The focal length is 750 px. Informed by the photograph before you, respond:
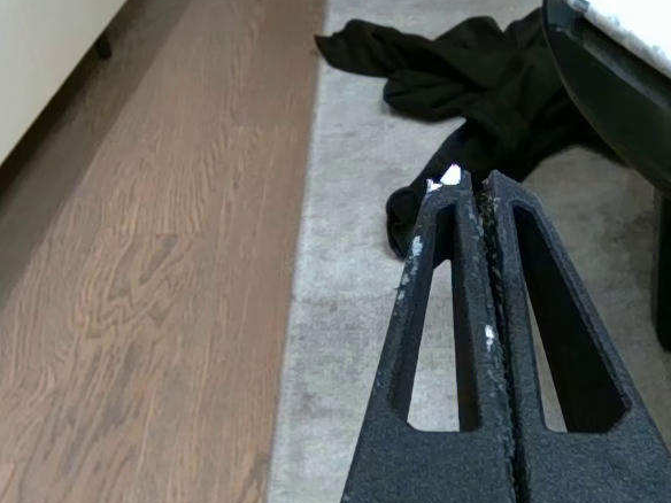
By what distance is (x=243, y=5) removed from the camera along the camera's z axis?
5.665ft

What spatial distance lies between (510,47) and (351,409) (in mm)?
725

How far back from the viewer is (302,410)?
0.862m

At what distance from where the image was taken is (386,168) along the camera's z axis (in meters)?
1.183

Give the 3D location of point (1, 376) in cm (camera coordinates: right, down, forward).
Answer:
(-40.4, 15.2, 95.7)

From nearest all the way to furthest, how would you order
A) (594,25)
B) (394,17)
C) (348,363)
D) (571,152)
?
(594,25)
(348,363)
(571,152)
(394,17)

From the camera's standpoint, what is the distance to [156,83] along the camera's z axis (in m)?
1.475

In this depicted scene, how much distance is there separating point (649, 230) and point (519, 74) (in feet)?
1.115

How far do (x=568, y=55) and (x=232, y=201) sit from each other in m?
0.679

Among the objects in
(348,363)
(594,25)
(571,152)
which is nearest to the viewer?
(594,25)

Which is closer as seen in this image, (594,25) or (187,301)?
(594,25)

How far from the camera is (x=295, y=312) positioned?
3.200 feet

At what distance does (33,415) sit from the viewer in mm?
908

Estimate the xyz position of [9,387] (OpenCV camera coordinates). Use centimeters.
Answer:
(-38.7, 16.3, 94.0)

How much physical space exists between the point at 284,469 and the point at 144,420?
0.601 ft

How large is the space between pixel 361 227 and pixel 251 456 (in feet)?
1.268

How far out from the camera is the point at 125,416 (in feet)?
2.917

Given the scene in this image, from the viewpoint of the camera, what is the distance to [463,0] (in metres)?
1.648

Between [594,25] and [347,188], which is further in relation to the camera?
[347,188]

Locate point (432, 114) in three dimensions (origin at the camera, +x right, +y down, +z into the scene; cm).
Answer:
(17.2, -23.7, 125.2)

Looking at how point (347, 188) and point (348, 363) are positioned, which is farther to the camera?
point (347, 188)

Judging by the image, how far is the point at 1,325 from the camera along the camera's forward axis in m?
1.019

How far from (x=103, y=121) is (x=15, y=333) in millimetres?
505
